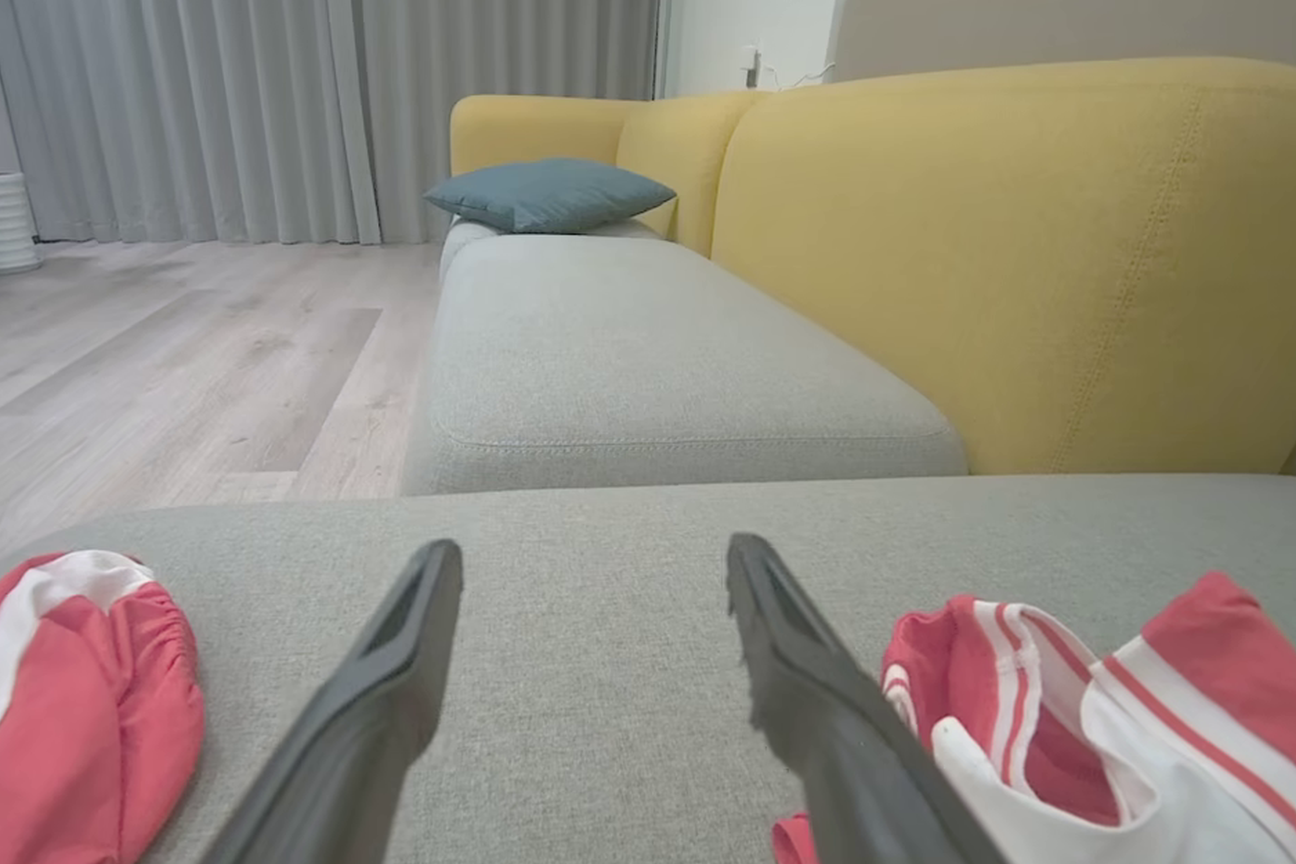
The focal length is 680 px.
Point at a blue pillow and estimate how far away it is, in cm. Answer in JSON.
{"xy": [549, 194], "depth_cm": 159.5}
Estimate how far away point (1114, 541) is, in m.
0.395
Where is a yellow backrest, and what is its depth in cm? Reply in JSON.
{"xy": [1060, 248], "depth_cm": 61.1}
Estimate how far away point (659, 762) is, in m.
0.246
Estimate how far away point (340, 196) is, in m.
3.372
